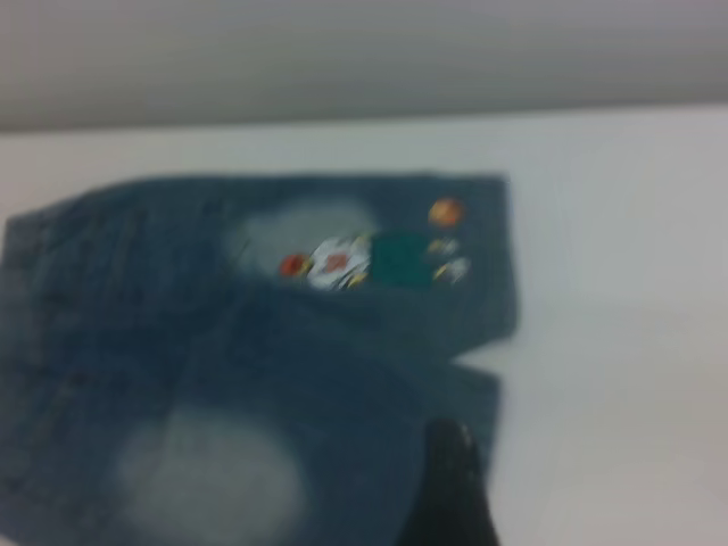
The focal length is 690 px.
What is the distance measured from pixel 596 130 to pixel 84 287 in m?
0.524

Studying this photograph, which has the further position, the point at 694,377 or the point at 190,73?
the point at 190,73

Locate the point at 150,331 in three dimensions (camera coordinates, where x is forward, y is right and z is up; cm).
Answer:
(62.9, -18.9, -4.6)

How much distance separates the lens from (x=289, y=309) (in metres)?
0.605

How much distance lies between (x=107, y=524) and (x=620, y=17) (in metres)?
0.658

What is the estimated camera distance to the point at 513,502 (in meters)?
0.482

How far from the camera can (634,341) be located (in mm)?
537

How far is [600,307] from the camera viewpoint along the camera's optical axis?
56.2 cm

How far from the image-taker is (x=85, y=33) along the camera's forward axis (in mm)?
824

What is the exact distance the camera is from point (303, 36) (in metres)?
0.790

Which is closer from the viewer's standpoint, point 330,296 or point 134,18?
point 330,296

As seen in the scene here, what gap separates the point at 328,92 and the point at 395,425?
0.470m

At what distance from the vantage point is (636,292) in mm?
563

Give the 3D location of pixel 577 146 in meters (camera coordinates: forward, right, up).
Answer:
(0.675, 0.212, 0.131)

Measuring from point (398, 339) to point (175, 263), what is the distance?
0.247 meters

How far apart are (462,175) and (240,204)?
0.227m

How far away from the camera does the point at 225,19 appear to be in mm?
786

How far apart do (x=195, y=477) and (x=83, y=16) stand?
0.566 meters

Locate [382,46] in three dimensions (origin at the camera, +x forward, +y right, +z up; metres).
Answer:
(0.782, 0.027, 0.264)

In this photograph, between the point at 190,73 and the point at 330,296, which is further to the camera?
the point at 190,73

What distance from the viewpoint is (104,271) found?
691mm
